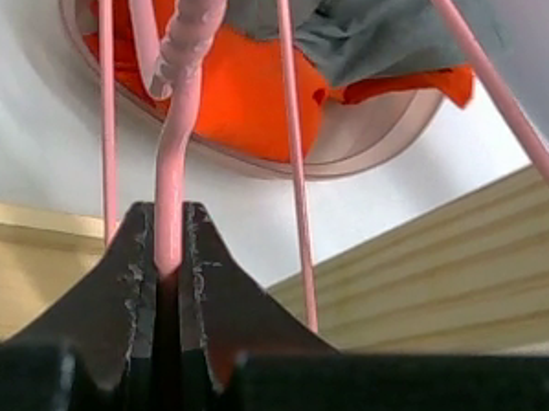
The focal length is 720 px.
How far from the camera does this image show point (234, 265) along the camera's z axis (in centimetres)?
10.8

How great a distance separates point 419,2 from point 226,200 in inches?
10.36

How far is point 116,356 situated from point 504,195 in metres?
0.162

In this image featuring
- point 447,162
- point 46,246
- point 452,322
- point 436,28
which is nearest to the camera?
point 452,322

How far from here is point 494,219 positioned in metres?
0.212

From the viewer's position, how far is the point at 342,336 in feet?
0.904

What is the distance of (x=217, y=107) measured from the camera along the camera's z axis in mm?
522

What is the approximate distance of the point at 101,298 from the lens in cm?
9.3

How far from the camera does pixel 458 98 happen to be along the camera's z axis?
2.180 ft

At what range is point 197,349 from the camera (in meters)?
0.077

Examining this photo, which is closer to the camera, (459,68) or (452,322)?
(452,322)

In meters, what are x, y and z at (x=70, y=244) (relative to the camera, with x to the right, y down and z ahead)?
(-0.162, 0.031, 0.557)

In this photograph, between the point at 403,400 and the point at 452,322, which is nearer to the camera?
the point at 403,400

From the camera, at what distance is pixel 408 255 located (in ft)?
0.803

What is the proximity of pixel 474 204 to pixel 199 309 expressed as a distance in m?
0.150

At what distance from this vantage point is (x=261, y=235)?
2.158 ft

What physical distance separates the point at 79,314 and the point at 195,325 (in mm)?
15

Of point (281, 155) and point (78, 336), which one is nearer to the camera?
point (78, 336)

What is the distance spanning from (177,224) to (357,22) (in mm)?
578

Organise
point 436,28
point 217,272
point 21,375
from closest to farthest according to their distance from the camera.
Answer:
1. point 21,375
2. point 217,272
3. point 436,28

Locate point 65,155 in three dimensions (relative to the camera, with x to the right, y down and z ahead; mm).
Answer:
(-182, -44, 602)

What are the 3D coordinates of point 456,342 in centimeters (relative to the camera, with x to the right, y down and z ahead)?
(5.2, 3.9, 22.3)

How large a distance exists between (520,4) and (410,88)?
312mm
